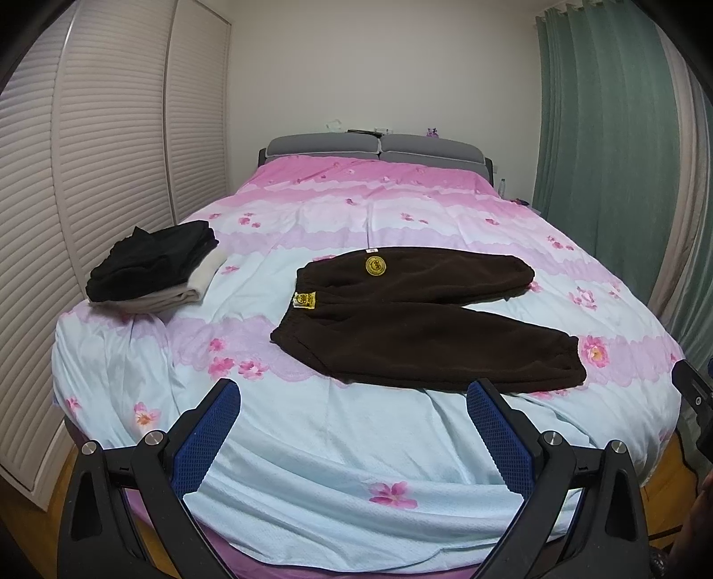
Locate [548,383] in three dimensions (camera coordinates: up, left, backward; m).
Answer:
(-0.126, -0.305, -0.333)

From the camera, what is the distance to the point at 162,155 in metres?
1.239

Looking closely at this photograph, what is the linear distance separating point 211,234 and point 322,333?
0.414 m

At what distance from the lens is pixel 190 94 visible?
127.8 centimetres

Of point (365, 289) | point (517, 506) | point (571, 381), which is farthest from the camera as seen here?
point (365, 289)

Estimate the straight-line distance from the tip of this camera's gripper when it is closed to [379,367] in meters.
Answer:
0.251

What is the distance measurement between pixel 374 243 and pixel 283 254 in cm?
23.2

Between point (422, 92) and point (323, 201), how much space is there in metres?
1.761

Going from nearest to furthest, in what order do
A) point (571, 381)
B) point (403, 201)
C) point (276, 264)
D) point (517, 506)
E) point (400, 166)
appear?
point (517, 506) → point (571, 381) → point (276, 264) → point (403, 201) → point (400, 166)

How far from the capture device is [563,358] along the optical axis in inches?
14.54

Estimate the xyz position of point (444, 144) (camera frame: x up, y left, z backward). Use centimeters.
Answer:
(127.8, -75.1, -186.6)

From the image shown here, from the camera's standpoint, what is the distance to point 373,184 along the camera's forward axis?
4.374 ft

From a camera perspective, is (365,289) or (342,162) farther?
(342,162)

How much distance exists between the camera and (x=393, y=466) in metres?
0.264

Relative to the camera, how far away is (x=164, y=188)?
1.347m

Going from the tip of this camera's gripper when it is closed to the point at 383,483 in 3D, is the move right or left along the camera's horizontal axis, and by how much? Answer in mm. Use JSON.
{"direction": "right", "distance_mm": 33}

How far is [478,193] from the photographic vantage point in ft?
4.321

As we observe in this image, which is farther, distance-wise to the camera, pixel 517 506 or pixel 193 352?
pixel 193 352

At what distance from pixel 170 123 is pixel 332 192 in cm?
128.3

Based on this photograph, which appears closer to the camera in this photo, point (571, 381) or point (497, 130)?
point (571, 381)

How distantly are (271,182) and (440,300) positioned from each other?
129.7 cm

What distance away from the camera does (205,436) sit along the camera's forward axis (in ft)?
0.260

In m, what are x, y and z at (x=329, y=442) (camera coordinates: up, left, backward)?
(-0.163, 0.027, -0.290)

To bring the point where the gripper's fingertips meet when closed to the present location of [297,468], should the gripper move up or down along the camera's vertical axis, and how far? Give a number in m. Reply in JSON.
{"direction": "down", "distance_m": 0.141}

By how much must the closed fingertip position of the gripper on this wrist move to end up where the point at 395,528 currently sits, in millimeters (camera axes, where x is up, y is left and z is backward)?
(-181, -41, -62)

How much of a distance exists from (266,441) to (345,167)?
1613mm

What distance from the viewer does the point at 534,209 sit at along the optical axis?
6.797 feet
